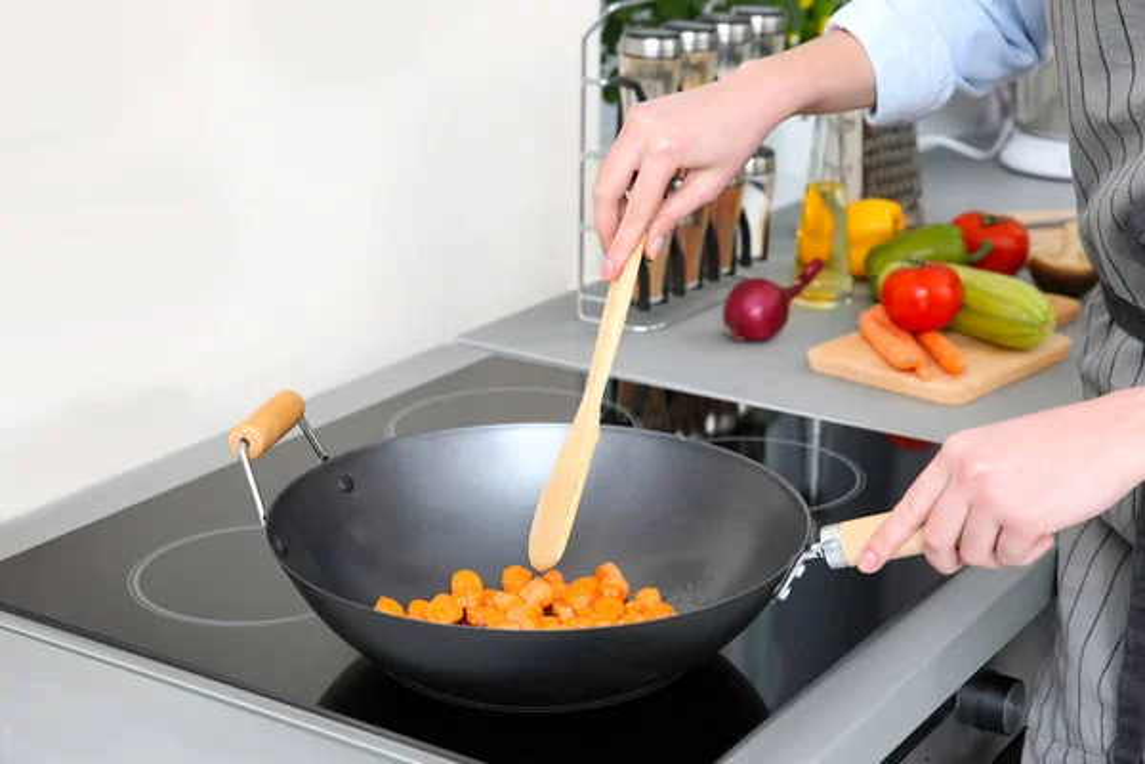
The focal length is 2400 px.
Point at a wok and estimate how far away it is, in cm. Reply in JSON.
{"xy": [487, 524], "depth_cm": 158.5}
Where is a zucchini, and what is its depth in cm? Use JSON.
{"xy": [1002, 310], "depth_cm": 193.5}
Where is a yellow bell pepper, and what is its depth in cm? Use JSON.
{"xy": [859, 230], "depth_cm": 218.3}
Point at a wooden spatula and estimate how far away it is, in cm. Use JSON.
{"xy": [582, 430], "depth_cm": 145.7}
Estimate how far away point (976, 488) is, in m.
1.304
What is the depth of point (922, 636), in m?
1.483
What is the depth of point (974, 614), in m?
1.512
